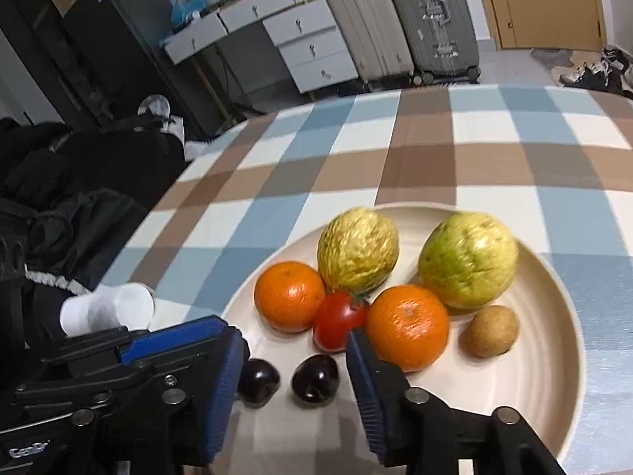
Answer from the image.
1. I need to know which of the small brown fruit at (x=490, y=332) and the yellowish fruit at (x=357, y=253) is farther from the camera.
The yellowish fruit
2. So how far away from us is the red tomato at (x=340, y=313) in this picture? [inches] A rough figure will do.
Roughly 6 inches
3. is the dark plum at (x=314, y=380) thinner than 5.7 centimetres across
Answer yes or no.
Yes
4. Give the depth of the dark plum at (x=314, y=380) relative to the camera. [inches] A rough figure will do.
Roughly 6 inches
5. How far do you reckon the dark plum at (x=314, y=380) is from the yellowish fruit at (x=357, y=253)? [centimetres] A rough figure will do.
Roughly 7 centimetres
